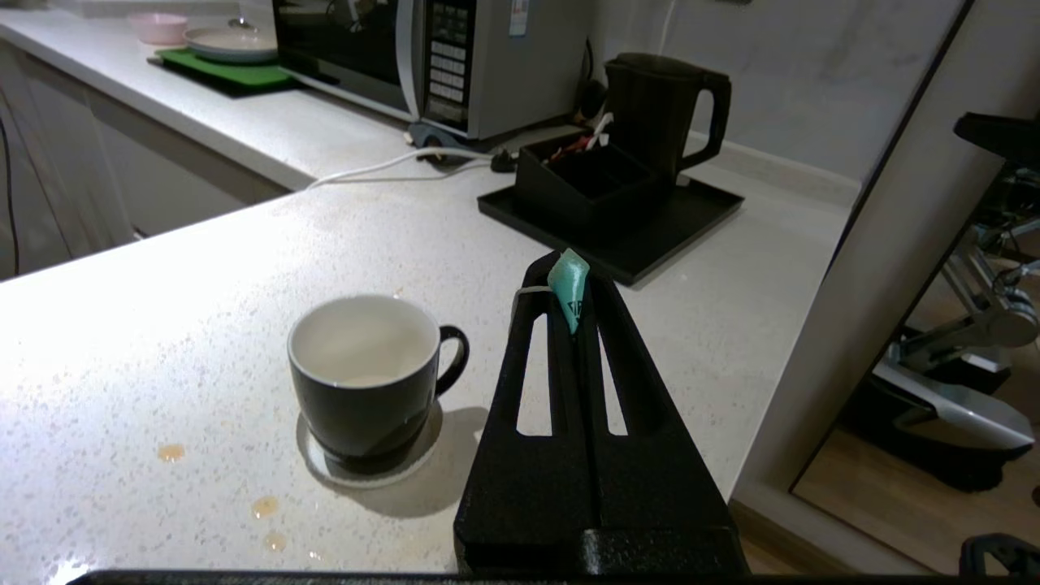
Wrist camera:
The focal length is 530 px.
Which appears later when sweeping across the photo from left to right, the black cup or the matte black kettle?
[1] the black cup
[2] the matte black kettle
2
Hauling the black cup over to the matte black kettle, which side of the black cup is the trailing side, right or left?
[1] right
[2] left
2
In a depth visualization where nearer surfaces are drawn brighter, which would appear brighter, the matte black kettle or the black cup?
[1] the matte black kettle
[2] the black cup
2
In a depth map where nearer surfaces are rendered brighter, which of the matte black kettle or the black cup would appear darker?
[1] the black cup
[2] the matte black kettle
2
